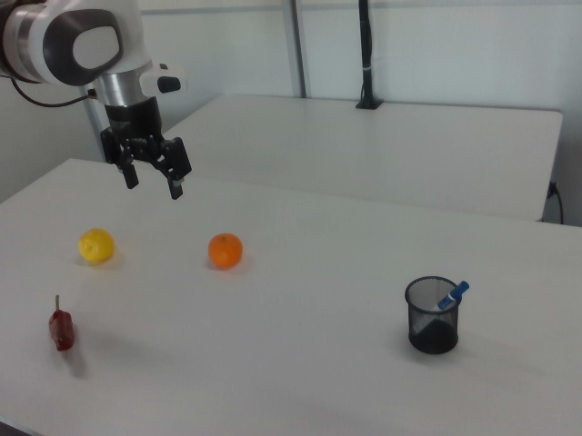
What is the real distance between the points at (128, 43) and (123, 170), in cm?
23.5
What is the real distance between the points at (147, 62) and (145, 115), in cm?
7.6
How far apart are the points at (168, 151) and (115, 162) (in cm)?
13.2
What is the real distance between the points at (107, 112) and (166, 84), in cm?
9.7
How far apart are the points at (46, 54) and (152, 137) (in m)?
0.21
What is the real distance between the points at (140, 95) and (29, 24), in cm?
16.9
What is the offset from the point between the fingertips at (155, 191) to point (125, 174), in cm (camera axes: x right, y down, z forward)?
-4.8, -2.7, -0.4
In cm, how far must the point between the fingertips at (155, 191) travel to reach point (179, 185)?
6.1
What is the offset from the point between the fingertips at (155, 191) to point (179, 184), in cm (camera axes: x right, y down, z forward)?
4.8, -0.8, -3.7
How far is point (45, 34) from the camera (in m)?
0.64
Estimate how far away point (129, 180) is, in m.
0.92
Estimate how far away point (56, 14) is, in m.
0.65
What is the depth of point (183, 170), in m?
0.85
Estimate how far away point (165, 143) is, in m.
0.83
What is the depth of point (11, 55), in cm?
67.7
